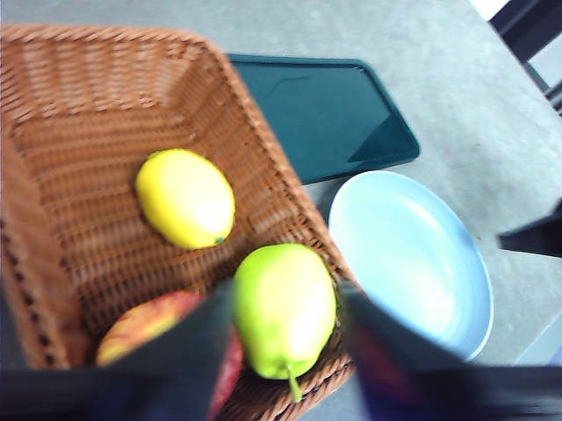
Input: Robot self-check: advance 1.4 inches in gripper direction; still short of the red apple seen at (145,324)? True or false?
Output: true
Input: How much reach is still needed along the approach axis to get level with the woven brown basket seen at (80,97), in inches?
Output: 8.1 inches
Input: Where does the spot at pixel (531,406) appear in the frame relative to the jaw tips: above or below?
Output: below
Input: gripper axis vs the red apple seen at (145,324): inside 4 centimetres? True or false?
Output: false
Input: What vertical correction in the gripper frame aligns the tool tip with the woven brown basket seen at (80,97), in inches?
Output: up by 1.8 inches
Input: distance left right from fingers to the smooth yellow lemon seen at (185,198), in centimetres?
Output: left by 6.6 centimetres
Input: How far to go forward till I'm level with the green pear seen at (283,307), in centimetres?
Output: 8.8 centimetres
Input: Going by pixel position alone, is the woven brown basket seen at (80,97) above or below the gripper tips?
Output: above
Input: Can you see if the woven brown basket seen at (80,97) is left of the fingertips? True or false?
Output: true
